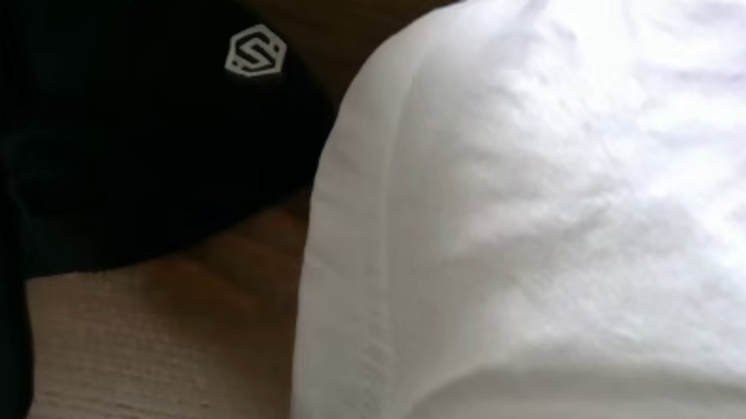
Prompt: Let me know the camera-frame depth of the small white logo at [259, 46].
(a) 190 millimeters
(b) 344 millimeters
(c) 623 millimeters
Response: a

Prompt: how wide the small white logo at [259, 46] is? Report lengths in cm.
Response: 1.6 centimeters

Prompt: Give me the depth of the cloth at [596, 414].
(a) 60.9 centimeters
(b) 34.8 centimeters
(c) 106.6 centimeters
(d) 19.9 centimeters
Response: d

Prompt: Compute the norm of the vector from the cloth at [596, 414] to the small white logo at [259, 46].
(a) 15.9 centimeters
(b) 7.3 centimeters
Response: a

